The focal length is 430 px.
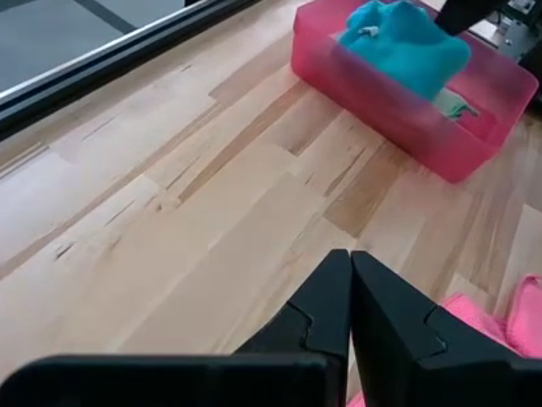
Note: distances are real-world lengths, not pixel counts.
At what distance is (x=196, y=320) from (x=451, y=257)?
231 millimetres

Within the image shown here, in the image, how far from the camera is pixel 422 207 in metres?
0.407

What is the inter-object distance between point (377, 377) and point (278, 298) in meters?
0.251

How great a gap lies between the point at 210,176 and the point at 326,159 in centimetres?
11.6

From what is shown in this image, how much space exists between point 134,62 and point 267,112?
13.9 centimetres

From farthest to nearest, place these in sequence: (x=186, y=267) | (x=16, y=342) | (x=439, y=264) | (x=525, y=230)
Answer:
(x=525, y=230), (x=439, y=264), (x=186, y=267), (x=16, y=342)

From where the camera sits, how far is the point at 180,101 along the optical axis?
16.70 inches

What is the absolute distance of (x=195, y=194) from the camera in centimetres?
36.3

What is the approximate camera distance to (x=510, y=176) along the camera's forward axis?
0.466m

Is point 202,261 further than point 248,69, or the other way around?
point 248,69

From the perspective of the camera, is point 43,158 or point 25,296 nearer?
point 25,296

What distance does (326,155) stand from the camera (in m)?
0.423

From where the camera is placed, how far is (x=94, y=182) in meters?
0.351

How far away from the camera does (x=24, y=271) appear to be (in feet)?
0.982

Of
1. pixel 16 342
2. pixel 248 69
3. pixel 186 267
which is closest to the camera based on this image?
pixel 16 342

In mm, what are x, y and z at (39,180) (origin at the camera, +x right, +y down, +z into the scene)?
(-173, -17, 342)

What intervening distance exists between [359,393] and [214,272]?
5.26 inches

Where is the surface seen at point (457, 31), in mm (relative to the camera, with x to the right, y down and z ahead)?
(196, -181, 429)

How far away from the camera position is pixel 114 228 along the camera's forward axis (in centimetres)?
33.0

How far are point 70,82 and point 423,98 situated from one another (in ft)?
1.060

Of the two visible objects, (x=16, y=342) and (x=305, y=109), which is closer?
(x=16, y=342)

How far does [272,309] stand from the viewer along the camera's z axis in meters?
0.317

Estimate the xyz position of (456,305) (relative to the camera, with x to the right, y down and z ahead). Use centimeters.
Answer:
(14.2, 7.8, 31.5)
